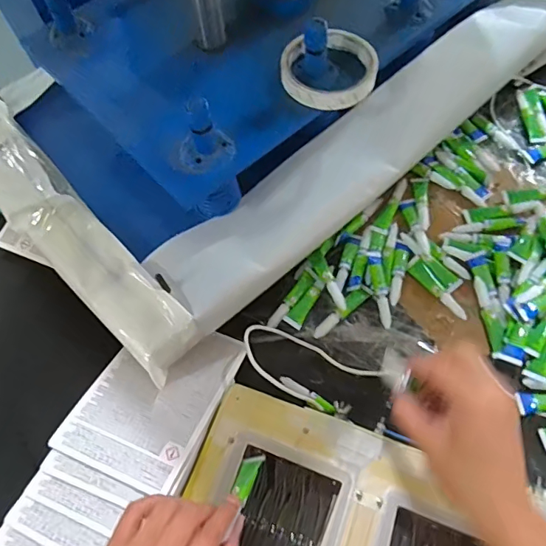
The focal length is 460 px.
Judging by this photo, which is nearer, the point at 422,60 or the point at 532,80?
the point at 422,60

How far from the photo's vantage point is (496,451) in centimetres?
30.0

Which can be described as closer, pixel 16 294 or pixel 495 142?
pixel 16 294

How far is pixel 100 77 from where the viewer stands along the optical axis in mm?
464

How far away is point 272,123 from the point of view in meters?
0.431

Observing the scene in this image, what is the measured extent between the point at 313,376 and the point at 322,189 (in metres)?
0.189

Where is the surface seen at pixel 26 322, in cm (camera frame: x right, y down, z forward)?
(-26.4, 5.3, 49.7)

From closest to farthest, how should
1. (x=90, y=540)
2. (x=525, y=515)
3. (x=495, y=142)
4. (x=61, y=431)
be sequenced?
1. (x=525, y=515)
2. (x=90, y=540)
3. (x=61, y=431)
4. (x=495, y=142)

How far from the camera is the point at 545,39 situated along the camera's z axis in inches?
22.50

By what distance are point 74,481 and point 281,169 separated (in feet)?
1.112

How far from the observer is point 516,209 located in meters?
0.526

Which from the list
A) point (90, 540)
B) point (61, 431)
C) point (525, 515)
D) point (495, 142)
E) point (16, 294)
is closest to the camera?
point (525, 515)

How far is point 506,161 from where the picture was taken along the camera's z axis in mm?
571

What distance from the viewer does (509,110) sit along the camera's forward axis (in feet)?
2.002

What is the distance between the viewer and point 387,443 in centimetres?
40.7

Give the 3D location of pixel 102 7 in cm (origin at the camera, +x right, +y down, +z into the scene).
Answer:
(-18.3, -28.5, 49.8)

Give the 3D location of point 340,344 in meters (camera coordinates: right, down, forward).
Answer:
(0.070, 0.075, 0.483)

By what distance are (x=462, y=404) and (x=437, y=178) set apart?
0.310 m

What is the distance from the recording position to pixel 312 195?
46.4 centimetres

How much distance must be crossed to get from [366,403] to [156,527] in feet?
0.729

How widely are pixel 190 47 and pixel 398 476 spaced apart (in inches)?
17.74

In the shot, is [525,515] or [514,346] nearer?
[525,515]

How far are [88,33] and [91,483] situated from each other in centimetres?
43.6
